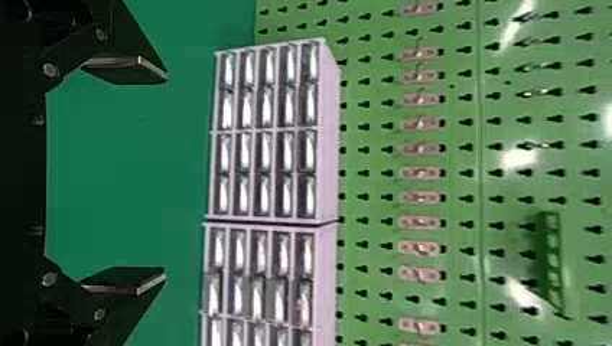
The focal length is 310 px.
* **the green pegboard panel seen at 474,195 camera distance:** 57.7 cm
